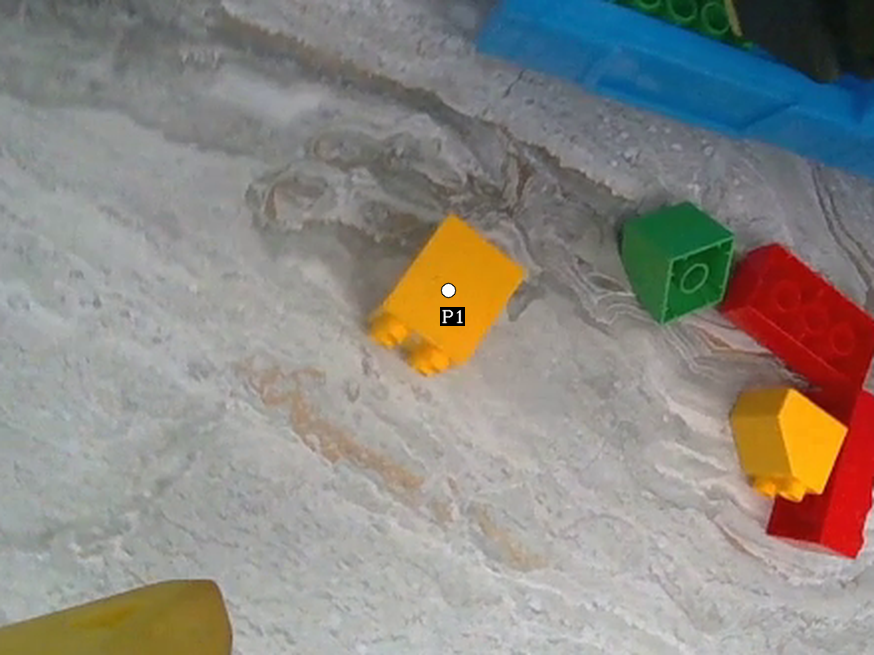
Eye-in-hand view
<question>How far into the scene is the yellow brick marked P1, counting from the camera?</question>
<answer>Approximately 25 cm.</answer>
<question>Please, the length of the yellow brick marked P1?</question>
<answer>I'd put the yellow brick marked P1 at 5 cm.</answer>
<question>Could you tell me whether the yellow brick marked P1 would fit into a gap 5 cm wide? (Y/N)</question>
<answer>Y</answer>
